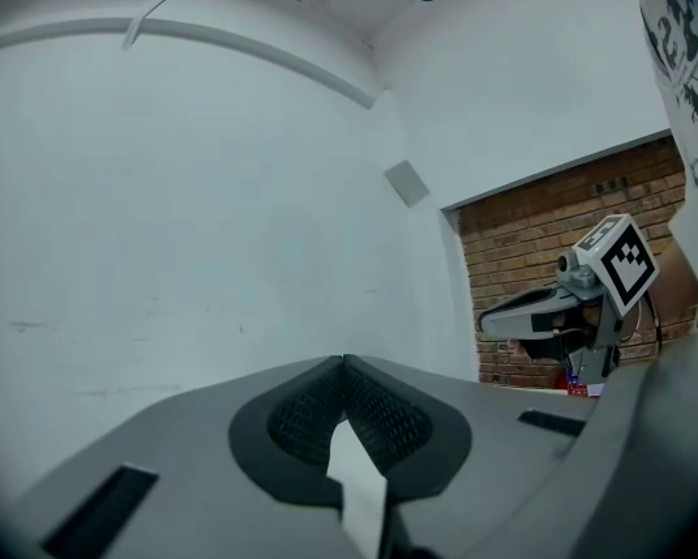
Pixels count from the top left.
### How far is the spot at x=287, y=167 away from the spot at x=423, y=210? Answer in cm. Answer in a sentence.
My estimate is 75.7 cm.

### please estimate depth for the spot at x=299, y=144
Answer in cm. Tell me briefly.
65.6 cm from the camera.

### Give the depth of the spot at x=287, y=167 relative to the camera. Answer in cm. Tell me briefly.
Somewhere near 61.4 cm.

### Using depth, how far is the spot at x=349, y=316 from the spot at x=184, y=316? Answer in cm. Tell me briefly.
Around 51.2 cm, point to point.

### Could you estimate how far the spot at x=349, y=316 is from the camera? Answer in cm. Tell me briefly.
71.3 cm from the camera.

### How much farther than the spot at x=188, y=242 is the spot at x=423, y=210 from the camera? Answer in cm. Answer in a sentence.
I'd say 61.0 cm.

### Where along the depth axis is the spot at x=364, y=170, counting from the camera? Answer in cm. Tell me briefly.
Maybe 88.1 cm.

### Can you measure the spot at x=299, y=144 to the spot at x=188, y=242? Answer in cm. Answer in a sentence.
It's about 55.1 cm.

